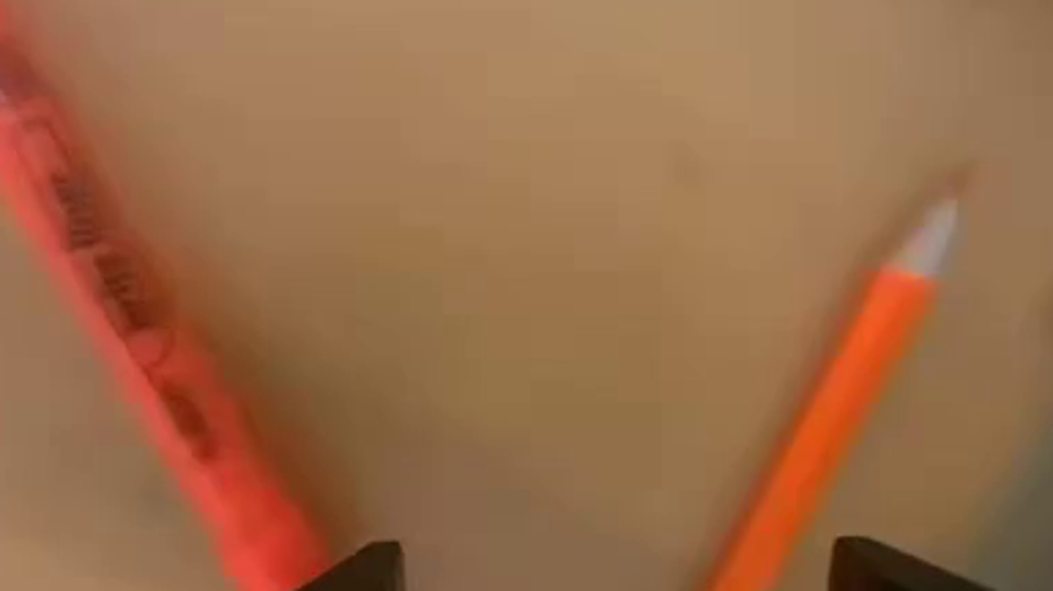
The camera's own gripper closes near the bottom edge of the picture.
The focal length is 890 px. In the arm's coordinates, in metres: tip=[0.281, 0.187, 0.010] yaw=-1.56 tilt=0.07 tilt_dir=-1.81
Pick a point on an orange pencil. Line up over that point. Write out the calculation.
Orange pencil: at (783, 513)
Where the gripper would land: (597, 504)
Error right in the picture ≈ 0.027 m
Error up in the picture ≈ -0.002 m
Picture right, in the arm's axes = (cos(yaw), sin(yaw)) = (cos(-1.56), sin(-1.56)) = (0.011, -1.000)
Picture up, in the arm's axes = (-sin(yaw), cos(yaw)) = (1.000, 0.011)
Move = error right × picture right + error up × picture up = 0.027 × (0.011, -1.000) + (-0.002) × (1.000, 0.011) = (-0.002, -0.027) m
Goal = tip + move = (0.281, 0.187) + (-0.002, -0.027) = (0.279, 0.160) m
Length of the move = √((-0.002)² + (-0.027)²) = 0.027 m
Lined up to begin with (within 0.02 m)? 0.027 ≥ 0.02, so no
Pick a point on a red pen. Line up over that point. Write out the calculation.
Red pen: at (91, 266)
Where the gripper would land: (597, 504)
Error right in the picture ≈ -0.063 m
Error up in the picture ≈ 0.036 m
Picture right, in the arm's axes = (cos(yaw), sin(yaw)) = (cos(-1.56), sin(-1.56)) = (0.011, -1.000)
Picture up, in the arm's axes = (-sin(yaw), cos(yaw)) = (1.000, 0.011)
Move = error right × picture right + error up × picture up = -0.063 × (0.011, -1.000) + 0.036 × (1.000, 0.011) = (0.035, 0.063) m
Goal = tip + move = (0.281, 0.187) + (0.035, 0.063) = (0.316, 0.250) m
Length of the move = √(0.035² + 0.063²) = 0.072 m
Lined up to begin with (within 0.02 m)? 0.072 ≥ 0.02, so no
